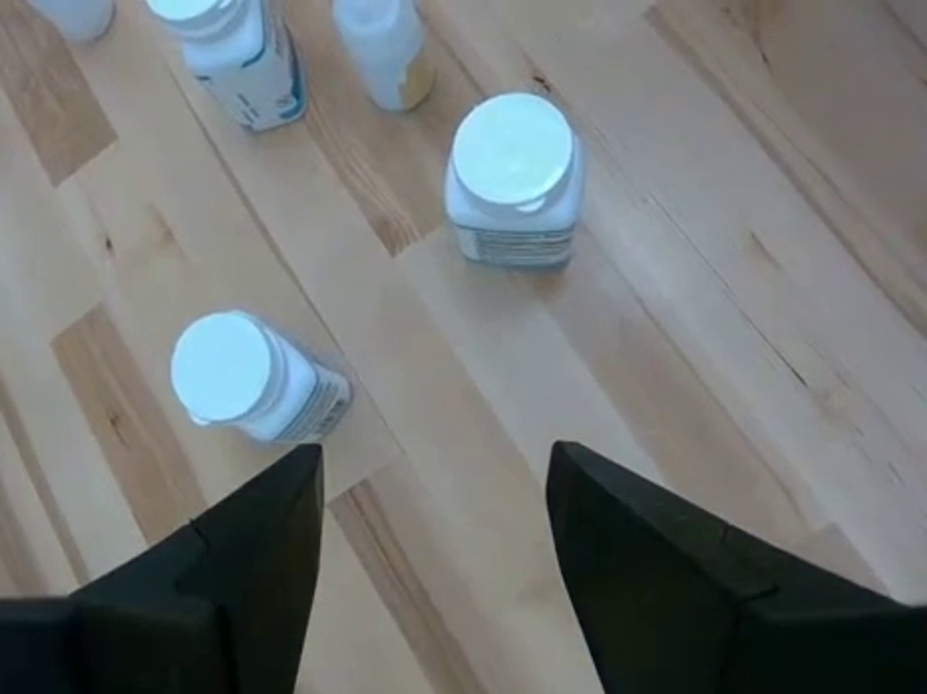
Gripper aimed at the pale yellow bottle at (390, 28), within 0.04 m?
no
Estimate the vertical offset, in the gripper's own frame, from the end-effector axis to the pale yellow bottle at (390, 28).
up 0.091 m
